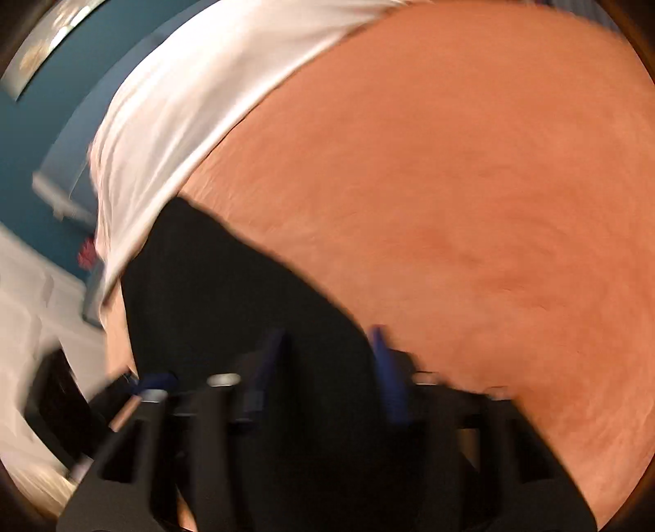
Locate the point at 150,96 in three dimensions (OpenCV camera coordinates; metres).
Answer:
(-0.486, -0.476, 0.454)

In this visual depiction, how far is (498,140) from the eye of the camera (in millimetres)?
136

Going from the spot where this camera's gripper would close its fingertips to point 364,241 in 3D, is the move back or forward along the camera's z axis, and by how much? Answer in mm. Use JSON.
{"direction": "forward", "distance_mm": 27}

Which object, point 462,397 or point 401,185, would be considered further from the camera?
point 401,185

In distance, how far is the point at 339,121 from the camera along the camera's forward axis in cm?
24.4

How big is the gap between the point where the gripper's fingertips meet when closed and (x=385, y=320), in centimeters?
3.2

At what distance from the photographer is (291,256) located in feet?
0.597

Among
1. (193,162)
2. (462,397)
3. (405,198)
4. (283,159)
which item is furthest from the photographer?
(193,162)

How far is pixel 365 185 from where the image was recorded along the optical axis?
0.178 m

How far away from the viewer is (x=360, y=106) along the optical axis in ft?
0.787

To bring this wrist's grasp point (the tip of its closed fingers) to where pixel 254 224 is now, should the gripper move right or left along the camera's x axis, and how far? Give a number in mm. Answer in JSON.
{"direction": "left", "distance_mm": 66}

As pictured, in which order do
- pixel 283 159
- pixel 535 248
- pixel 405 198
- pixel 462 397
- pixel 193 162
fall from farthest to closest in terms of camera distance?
pixel 193 162 > pixel 283 159 > pixel 405 198 > pixel 535 248 > pixel 462 397

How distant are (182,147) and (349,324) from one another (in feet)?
2.099

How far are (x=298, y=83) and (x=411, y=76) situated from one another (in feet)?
0.897

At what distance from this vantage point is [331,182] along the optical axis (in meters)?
0.198

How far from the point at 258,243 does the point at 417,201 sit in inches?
5.17

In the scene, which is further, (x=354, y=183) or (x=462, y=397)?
(x=354, y=183)

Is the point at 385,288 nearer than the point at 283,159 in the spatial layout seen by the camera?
Yes

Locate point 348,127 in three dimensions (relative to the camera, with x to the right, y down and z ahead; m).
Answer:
(0.024, -0.141, 0.227)

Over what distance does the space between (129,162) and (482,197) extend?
777 mm

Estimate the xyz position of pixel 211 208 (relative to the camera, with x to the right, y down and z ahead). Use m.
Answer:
(-0.145, -0.074, 0.296)

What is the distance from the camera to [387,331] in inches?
4.90

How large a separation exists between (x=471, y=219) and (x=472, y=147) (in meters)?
0.067

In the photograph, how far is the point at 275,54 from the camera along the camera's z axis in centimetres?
51.4

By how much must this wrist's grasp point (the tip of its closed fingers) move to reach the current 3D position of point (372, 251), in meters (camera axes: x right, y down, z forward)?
(0.027, -0.046, 0.021)

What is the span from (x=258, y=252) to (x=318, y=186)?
0.074 meters

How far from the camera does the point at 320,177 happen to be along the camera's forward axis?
0.683ft
